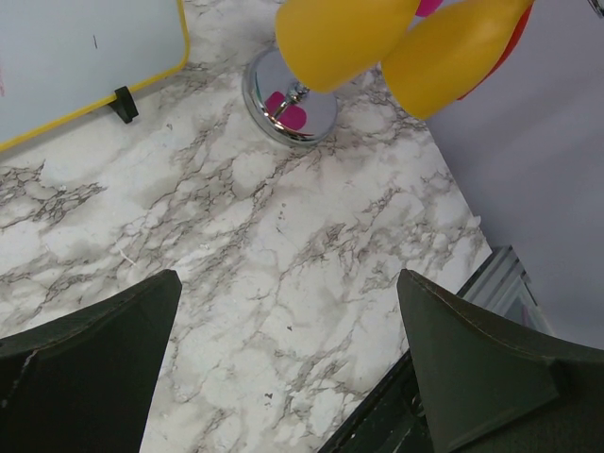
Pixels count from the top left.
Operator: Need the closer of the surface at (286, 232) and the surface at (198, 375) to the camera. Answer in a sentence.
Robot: Comparing how far the surface at (286, 232) and the surface at (198, 375) are from the camera, the nearer is the surface at (198, 375).
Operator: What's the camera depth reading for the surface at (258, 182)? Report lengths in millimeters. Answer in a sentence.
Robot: Along the camera's viewing axis, the surface at (258, 182) is 474 mm out.
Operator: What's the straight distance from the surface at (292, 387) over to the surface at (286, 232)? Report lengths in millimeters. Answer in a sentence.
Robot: Between the surface at (292, 387) and the surface at (286, 232), the distance is 188 mm.
